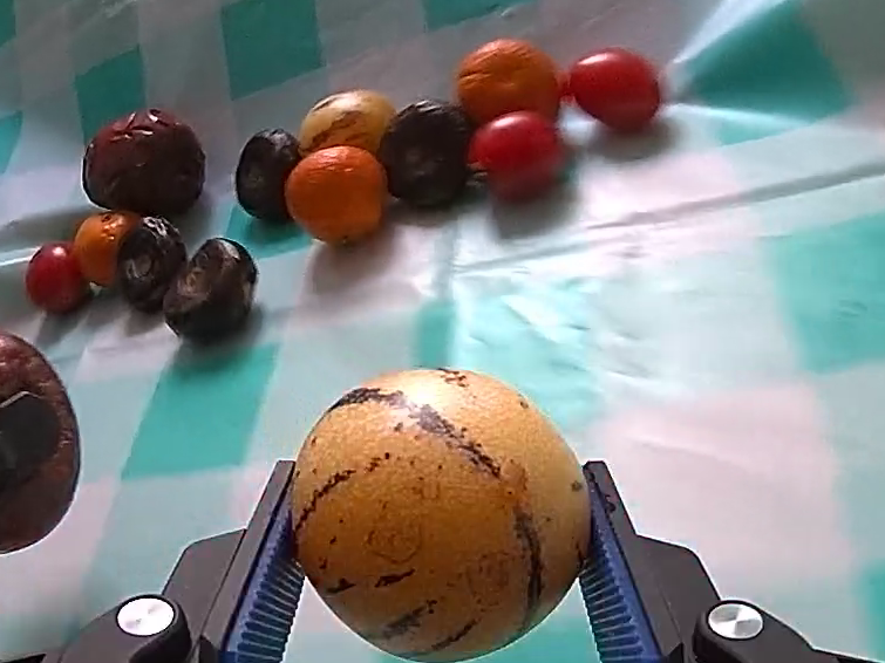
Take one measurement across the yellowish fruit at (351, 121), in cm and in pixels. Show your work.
Real span ~ 3.8 cm
Endpoints: (303, 121), (392, 122)
Apparent span = sqrt((392 - 303)**2 + (122 - 121)**2) = 89 px
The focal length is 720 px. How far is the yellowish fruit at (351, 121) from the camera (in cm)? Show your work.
Distance from the camera = focal length * real span / apparent span = 720 * 3.8 / 89 = 30.7 cm
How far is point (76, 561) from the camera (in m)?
0.21
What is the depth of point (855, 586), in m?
0.13
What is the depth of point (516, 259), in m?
0.25
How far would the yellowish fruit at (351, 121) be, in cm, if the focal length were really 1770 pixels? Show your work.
Distance from the camera = focal length * real span / apparent span = 1770 * 3.8 / 89 = 75.6 cm
